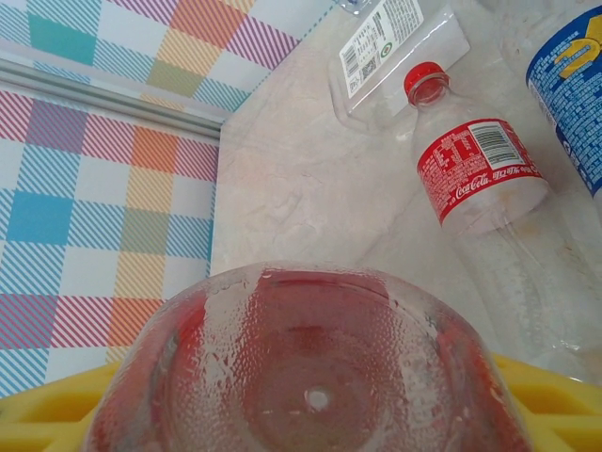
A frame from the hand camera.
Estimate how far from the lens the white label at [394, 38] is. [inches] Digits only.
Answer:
11.4
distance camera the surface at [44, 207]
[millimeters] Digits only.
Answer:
641
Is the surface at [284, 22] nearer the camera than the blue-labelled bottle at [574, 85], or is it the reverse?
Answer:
blue-labelled bottle at [574, 85]
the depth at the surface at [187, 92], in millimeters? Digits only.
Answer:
709
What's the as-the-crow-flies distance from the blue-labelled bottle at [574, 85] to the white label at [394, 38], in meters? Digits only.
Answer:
0.155
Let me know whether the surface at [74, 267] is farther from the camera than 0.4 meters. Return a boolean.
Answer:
True
